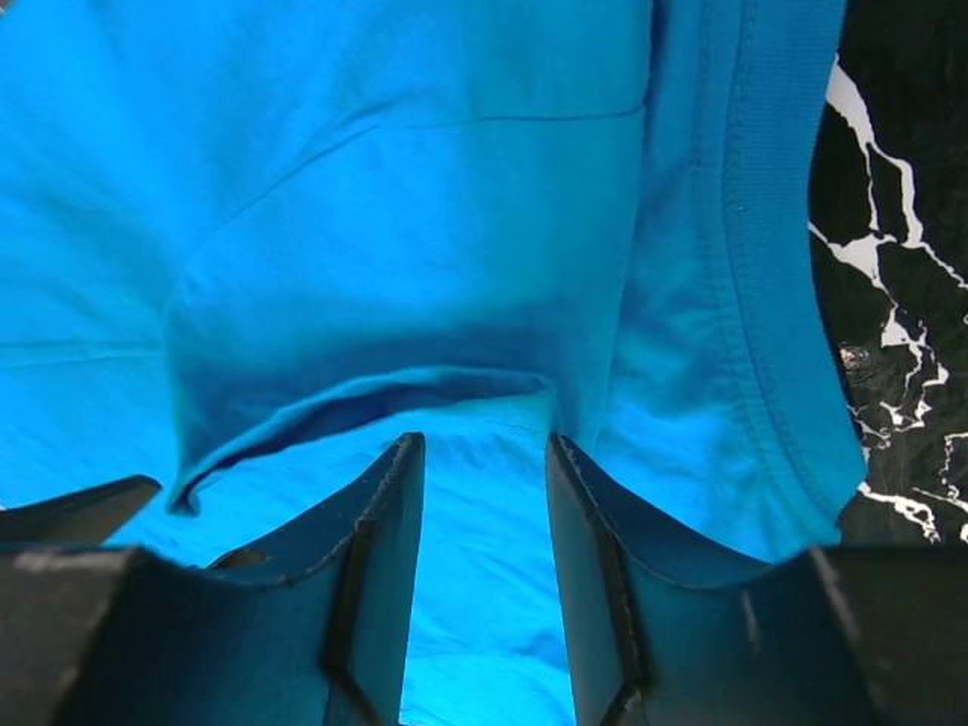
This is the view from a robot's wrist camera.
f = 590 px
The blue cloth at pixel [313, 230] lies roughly 7.8 cm from the fingertips.
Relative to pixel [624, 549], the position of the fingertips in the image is higher.
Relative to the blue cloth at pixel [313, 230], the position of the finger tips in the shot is lower.
